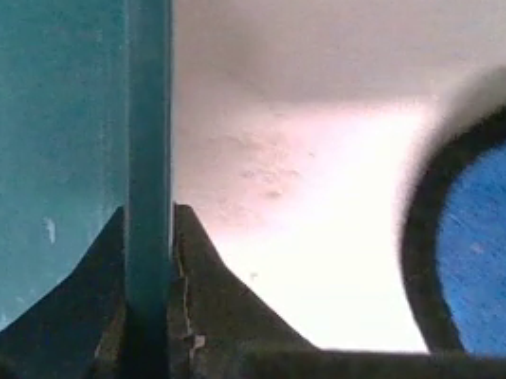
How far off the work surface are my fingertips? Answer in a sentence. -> The tool tip's height over the work surface is 1.4 in.
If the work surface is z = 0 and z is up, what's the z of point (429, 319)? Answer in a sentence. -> Measured up from the work surface, point (429, 319) is at 0.0 in.
